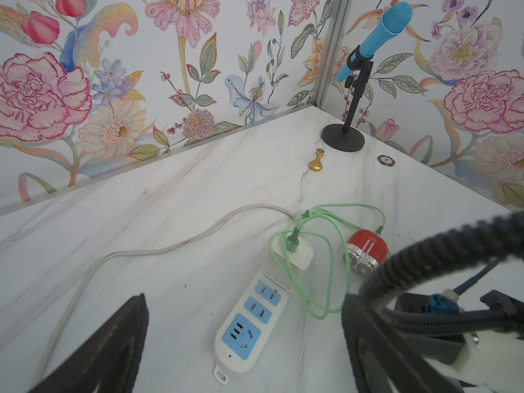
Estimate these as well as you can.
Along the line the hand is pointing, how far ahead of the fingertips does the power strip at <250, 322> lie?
11.4cm.
